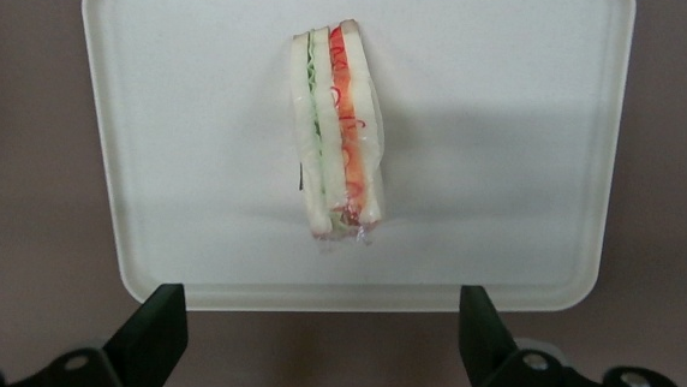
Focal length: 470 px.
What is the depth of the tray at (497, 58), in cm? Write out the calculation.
True size ≈ 38.0 cm
Edges: (101, 135), (616, 135)
Size in the image = 616 - 101 = 515 px
Depth = focal length * true size / size in the image = 470 * 38.0 / 515 = 34.7 cm
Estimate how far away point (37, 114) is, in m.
0.346
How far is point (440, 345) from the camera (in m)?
0.389
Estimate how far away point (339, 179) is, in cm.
27.2
